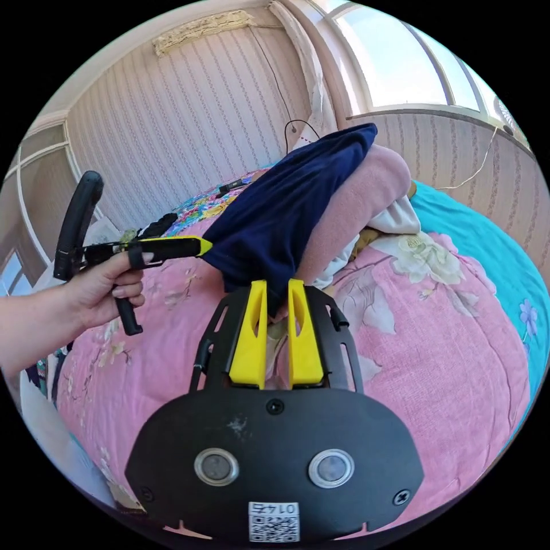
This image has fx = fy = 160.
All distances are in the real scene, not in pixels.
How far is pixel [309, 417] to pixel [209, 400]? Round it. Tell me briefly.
~3 centimeters
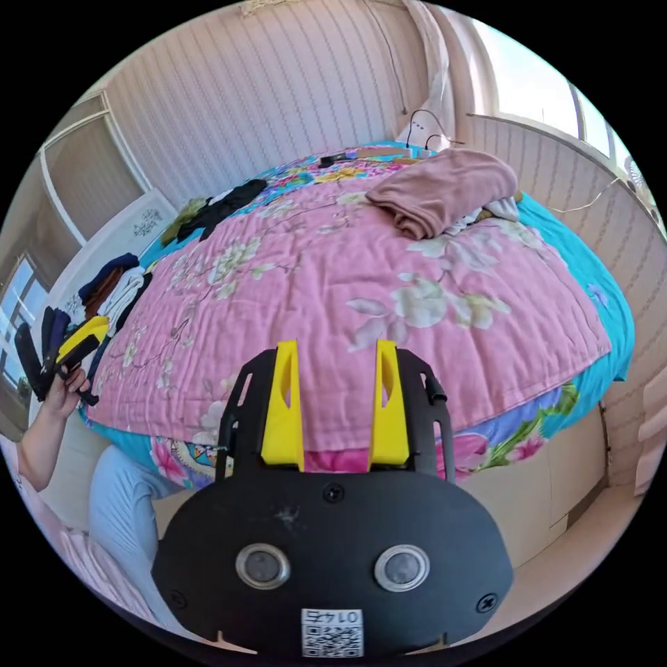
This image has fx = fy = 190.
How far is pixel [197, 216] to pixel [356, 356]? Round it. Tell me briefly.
~146 centimeters
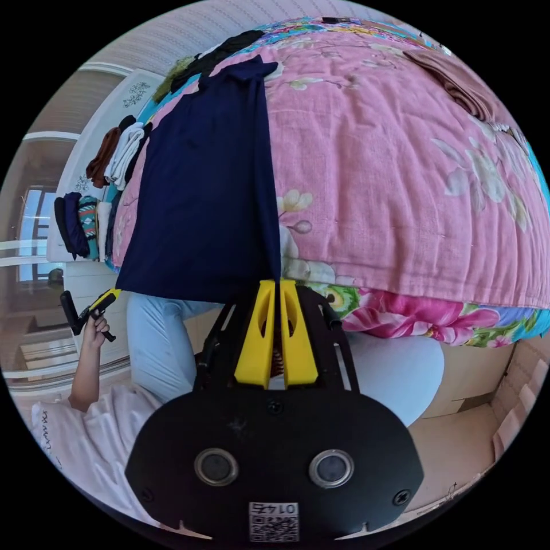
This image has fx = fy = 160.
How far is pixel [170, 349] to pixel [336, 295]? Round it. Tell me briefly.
~45 centimeters
